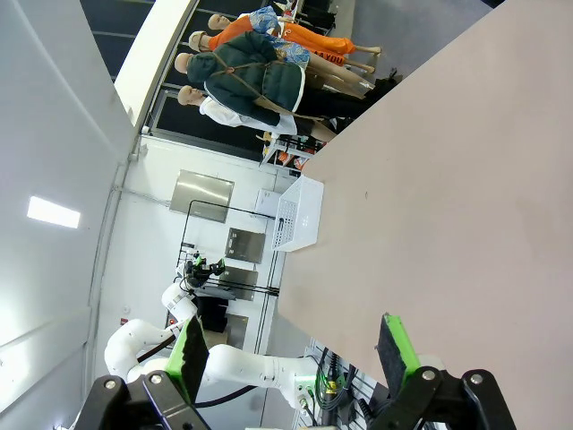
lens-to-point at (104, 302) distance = 3.57 m.
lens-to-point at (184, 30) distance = 4.17 m.
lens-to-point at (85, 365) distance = 3.20 m.
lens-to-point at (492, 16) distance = 0.36 m.
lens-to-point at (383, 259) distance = 0.58 m.
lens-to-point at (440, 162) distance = 0.47 m.
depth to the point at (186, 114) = 4.26 m.
